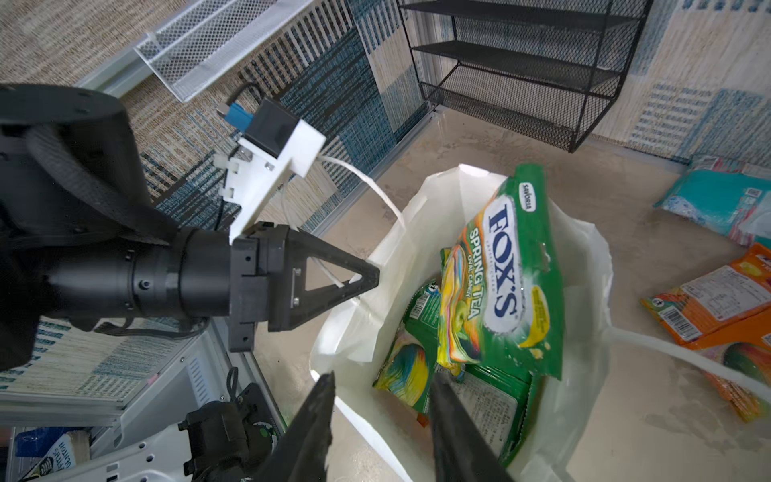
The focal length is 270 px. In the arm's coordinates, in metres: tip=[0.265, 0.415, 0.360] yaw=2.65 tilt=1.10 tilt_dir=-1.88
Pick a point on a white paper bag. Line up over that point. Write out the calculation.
White paper bag: pixel (357, 333)
Spot straight below the gripper: (466, 427)
Gap right in the picture ≈ -0.059 m
Gap up in the picture ≈ 0.055 m
Picture right, in the arm's axes = (cos(yaw), sin(yaw)) = (cos(2.65), sin(2.65)) = (-0.882, 0.472)
Picture up, in the arm's axes = (-sin(yaw), cos(yaw)) = (-0.472, -0.882)
Move = gap right × picture right + gap up × picture up = -0.059 × (-0.882, 0.472) + 0.055 × (-0.472, -0.882) = (0.026, -0.076) m
Goal = tip + move = (0.265, 0.415) + (0.026, -0.076) = (0.291, 0.339) m
Length of the move = √(0.026² + (-0.076)²) = 0.080 m
Already lined up (within 0.02 m)? 0.080 ≥ 0.02, so no
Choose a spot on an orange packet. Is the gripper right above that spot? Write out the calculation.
Orange packet: pixel (697, 317)
Spot straight below the gripper: (466, 427)
Gap right in the picture ≈ 0.288 m
Gap up in the picture ≈ 0.103 m
Picture right, in the arm's axes = (cos(yaw), sin(yaw)) = (cos(2.65), sin(2.65)) = (-0.882, 0.472)
Picture up, in the arm's axes = (-sin(yaw), cos(yaw)) = (-0.472, -0.882)
Move = gap right × picture right + gap up × picture up = 0.288 × (-0.882, 0.472) + 0.103 × (-0.472, -0.882) = (-0.303, 0.045) m
Goal = tip + move = (0.265, 0.415) + (-0.303, 0.045) = (-0.038, 0.460) m
Length of the move = √((-0.303)² + 0.045²) = 0.306 m
Lined up (within 0.02 m)? 0.306 ≥ 0.02, so no
